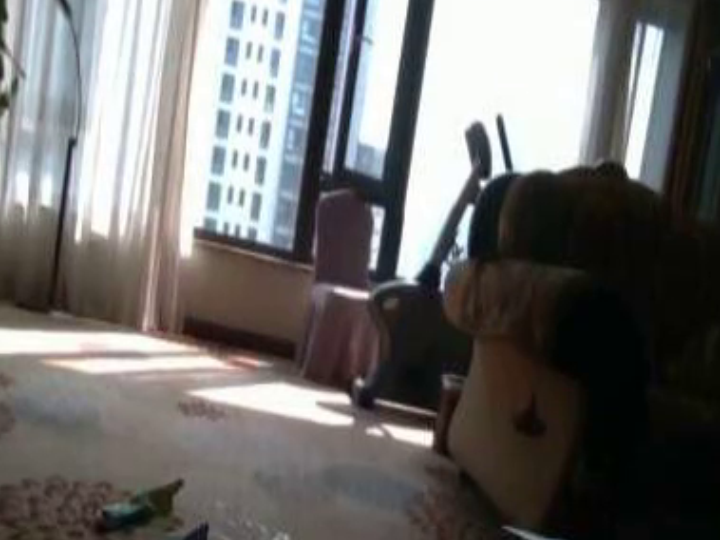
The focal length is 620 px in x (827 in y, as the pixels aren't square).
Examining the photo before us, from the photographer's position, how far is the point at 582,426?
1693 mm

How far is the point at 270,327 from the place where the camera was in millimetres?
4079

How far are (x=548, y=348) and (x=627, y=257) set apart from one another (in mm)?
806

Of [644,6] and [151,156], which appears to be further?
[644,6]

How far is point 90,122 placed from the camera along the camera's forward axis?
382.2 cm

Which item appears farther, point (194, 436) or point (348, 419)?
point (348, 419)

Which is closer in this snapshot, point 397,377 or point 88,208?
point 397,377

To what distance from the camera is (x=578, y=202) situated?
2344mm

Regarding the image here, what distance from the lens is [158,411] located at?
7.583ft

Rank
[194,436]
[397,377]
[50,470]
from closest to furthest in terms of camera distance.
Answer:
[50,470] < [194,436] < [397,377]

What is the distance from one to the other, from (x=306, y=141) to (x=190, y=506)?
2898 mm

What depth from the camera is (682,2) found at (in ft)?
14.64

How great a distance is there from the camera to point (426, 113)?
4.41m

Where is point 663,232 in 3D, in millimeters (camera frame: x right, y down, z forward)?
(1119, -97, 2370)

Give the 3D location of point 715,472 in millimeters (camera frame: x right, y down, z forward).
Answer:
(962, 415, 1704)

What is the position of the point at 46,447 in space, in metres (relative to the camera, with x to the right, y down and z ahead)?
(-0.926, 0.392, 1.748)

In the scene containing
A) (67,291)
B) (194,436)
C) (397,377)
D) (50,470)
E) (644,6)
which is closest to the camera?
(50,470)

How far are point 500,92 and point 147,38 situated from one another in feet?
7.82

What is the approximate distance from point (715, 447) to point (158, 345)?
2755 millimetres

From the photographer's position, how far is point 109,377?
2609 millimetres

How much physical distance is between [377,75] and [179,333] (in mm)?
1863

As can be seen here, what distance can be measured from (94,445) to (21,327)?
5.089 ft

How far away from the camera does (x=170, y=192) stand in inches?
154.48
